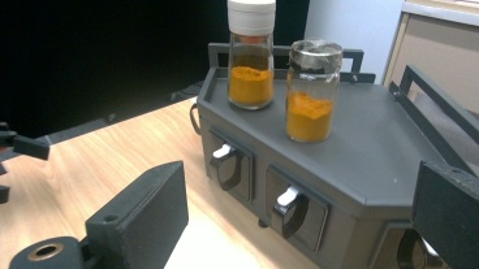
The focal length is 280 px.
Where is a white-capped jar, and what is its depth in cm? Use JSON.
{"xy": [251, 13], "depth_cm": 32.7}
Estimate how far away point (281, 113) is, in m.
0.41
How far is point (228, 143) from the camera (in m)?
0.36
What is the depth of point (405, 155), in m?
0.35
